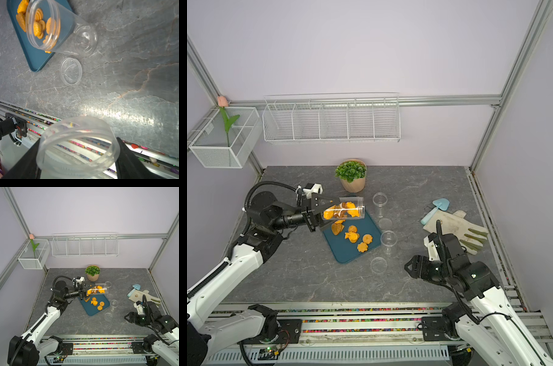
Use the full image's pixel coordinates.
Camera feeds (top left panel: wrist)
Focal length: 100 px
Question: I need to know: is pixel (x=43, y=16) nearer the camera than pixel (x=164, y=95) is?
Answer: No.

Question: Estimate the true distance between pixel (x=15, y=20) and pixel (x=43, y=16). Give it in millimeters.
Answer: 173

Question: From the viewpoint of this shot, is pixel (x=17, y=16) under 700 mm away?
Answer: Yes.

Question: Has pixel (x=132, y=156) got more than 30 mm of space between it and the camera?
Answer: Yes.

